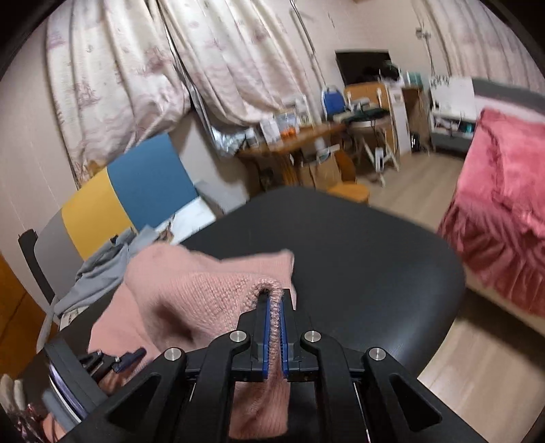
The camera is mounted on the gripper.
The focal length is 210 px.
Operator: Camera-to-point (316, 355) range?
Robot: ~6.9 cm
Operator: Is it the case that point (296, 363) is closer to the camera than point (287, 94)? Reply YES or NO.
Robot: YES
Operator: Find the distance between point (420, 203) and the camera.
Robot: ~107.3 cm
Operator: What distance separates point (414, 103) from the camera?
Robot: ~149.1 cm
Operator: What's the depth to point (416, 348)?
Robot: ~16.5 cm
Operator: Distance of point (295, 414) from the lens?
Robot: ~16.1 cm
